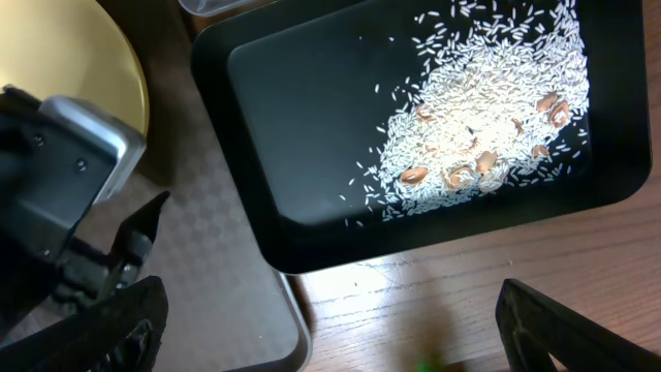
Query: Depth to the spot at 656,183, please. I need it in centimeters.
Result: roughly 25.5 cm
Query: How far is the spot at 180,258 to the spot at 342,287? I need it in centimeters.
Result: roughly 15.3 cm
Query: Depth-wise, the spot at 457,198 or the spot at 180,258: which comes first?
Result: the spot at 457,198
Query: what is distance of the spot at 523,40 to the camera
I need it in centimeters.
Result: roughly 23.4 cm
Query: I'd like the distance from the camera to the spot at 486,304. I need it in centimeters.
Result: roughly 29.9 cm
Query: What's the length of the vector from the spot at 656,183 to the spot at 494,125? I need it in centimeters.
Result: roughly 13.5 cm
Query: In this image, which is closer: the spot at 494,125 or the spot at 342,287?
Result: the spot at 494,125
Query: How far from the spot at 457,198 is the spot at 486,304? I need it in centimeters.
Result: roughly 10.8 cm
